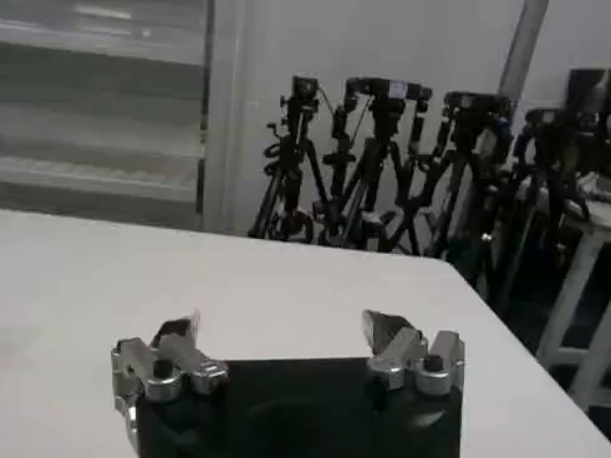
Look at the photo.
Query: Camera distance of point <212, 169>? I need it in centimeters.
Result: Approximately 139.0 cm
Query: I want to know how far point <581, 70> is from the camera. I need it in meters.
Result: Approximately 1.625 m
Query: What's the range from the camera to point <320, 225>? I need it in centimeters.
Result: Approximately 133.3 cm
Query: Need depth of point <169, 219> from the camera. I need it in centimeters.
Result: Approximately 148.9 cm
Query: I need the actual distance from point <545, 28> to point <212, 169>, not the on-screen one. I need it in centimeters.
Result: Approximately 133.1 cm
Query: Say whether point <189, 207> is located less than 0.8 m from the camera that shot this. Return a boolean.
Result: False
